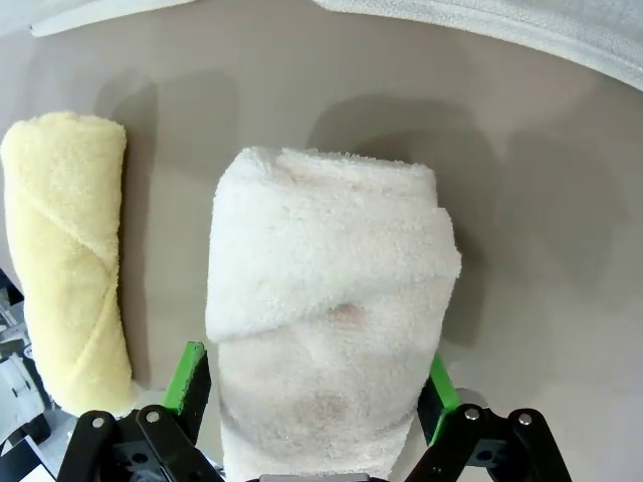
The pink towel at (332, 260) has a depth from the camera of 9cm.
The point at (380, 132) sits deeper in the scene than the point at (595, 32), by 5cm.
Relative to the camera, the point at (129, 393) sits at a depth of 25cm.
The point at (117, 248) sits 21cm from the camera.
The point at (456, 454) appears at a camera distance of 7cm.
From the lens, the point at (520, 222) is about 12cm away.
In camera coordinates, the point at (618, 118) has a depth of 9cm.
